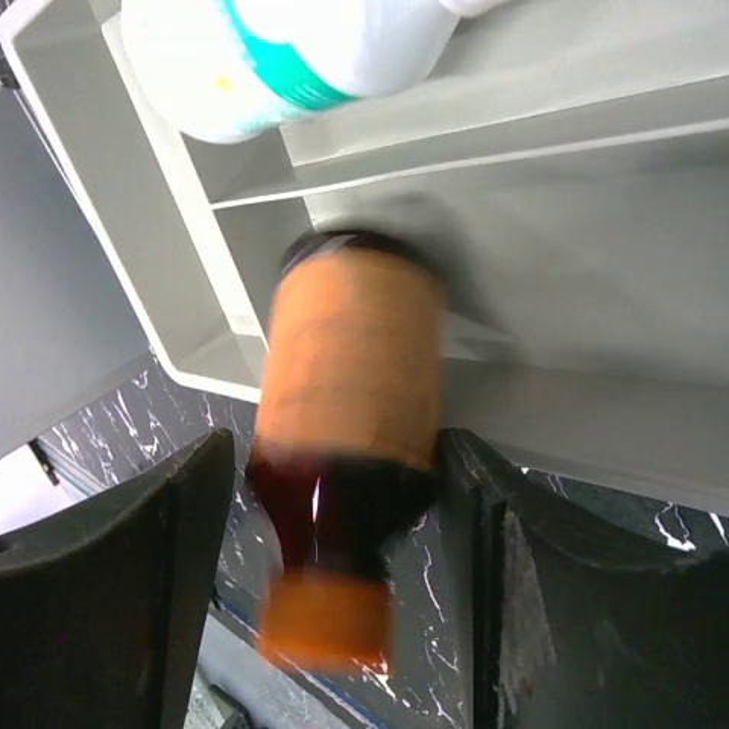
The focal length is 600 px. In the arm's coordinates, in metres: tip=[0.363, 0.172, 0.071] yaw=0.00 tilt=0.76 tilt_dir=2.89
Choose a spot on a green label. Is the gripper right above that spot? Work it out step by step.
Green label: at (277, 64)
Where the gripper would land: (458, 340)
Error right in the image ≈ -0.024 m
Error up in the image ≈ 0.079 m
Image right, in the arm's axes = (cos(yaw), sin(yaw)) = (cos(0.00), sin(0.00)) = (1.000, 0.000)
Image up, in the arm's axes = (-sin(yaw), cos(yaw)) = (0.000, 1.000)
Move = error right × image right + error up × image up = -0.024 × (1.000, 0.000) + 0.079 × (0.000, 1.000) = (-0.024, 0.079) m
New position = tip + move = (0.363, 0.172) + (-0.024, 0.079) = (0.339, 0.251) m
Distance to move = √((-0.024)² + 0.079²) = 0.083 m
Lined up (within 0.02 m)? 0.083 ≥ 0.02, so no
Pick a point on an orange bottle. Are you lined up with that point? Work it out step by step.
Orange bottle: at (340, 470)
Where the gripper would land: (458, 340)
Error right in the image ≈ 0.017 m, after correcting for the viewing angle (in raw pixels, the point is left of the landing spot)
Error up in the image ≈ 0.014 m, after correcting for the viewing angle (in raw pixels, the point is below the landing spot)
Image right, in the arm's axes = (cos(yaw), sin(yaw)) = (cos(0.00), sin(0.00)) = (1.000, 0.000)
Image up, in the arm's axes = (-sin(yaw), cos(yaw)) = (0.000, 1.000)
Move = error right × image right + error up × image up = 0.017 × (1.000, 0.000) + 0.014 × (0.000, 1.000) = (0.017, 0.014) m
New position = tip + move = (0.363, 0.172) + (0.017, 0.014) = (0.380, 0.186) m
Distance to move = √(0.017² + 0.014²) = 0.022 m
Lined up (within 0.02 m)? 0.022 ≥ 0.02, so no
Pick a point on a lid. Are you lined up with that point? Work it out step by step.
Lid: at (327, 621)
Where the gripper would land: (458, 340)
Error right in the image ≈ 0.032 m, after correcting for the viewing angle (in raw pixels, the point is left of the landing spot)
Error up in the image ≈ 0.000 m
Image right, in the arm's axes = (cos(yaw), sin(yaw)) = (cos(0.00), sin(0.00)) = (1.000, 0.000)
Image up, in the arm's axes = (-sin(yaw), cos(yaw)) = (0.000, 1.000)
Move = error right × image right + error up × image up = 0.032 × (1.000, 0.000) + 0.000 × (0.000, 1.000) = (0.032, 0.000) m
New position = tip + move = (0.363, 0.172) + (0.032, 0.000) = (0.395, 0.172) m
Distance to move = √(0.032² + 0.000²) = 0.032 m
Lined up (within 0.02 m)? 0.032 ≥ 0.02, so no
